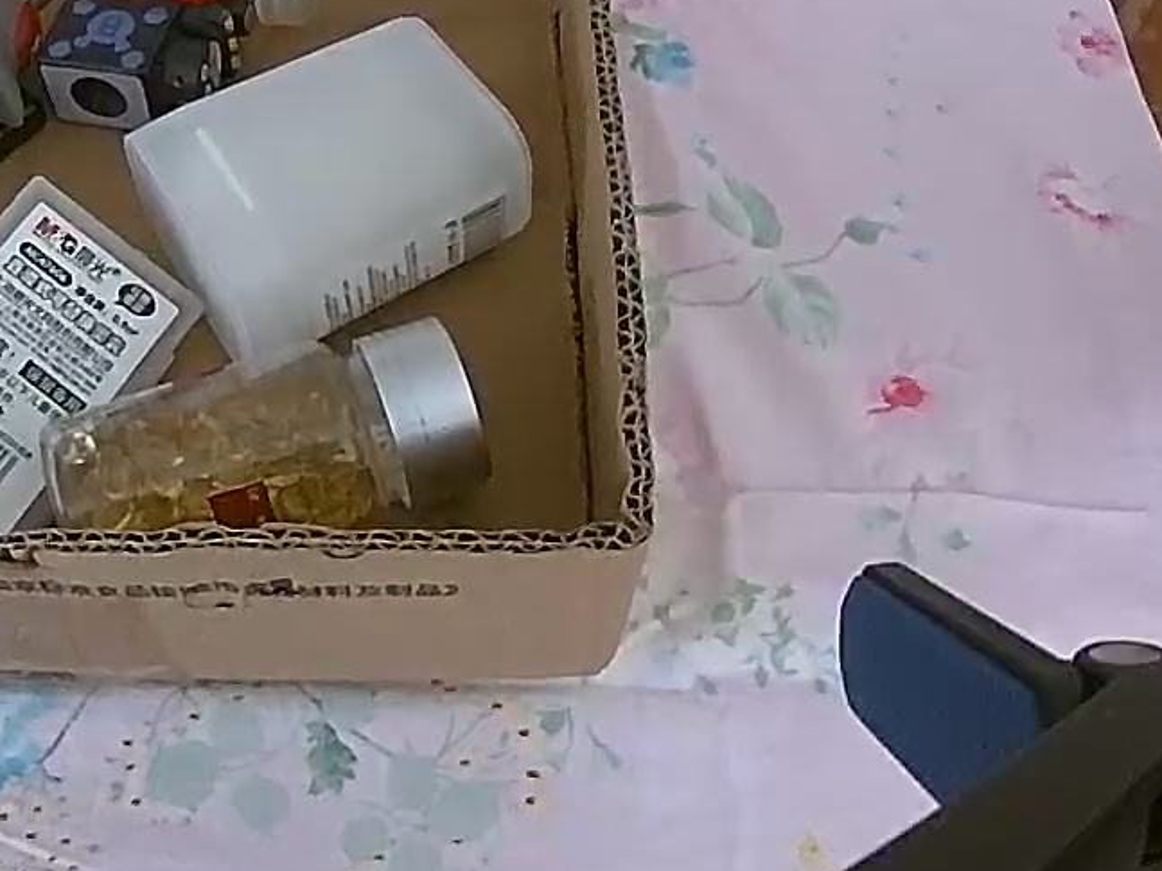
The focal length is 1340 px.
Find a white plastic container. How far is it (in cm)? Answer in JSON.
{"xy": [327, 176], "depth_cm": 30.8}
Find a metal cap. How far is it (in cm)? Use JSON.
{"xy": [424, 412], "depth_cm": 27.9}
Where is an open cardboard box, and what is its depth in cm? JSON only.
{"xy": [606, 176], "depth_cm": 29.0}
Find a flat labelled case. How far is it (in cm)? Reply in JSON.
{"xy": [31, 347], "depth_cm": 31.0}
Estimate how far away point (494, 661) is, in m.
0.279
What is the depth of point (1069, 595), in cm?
30.6
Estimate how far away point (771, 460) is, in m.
0.332
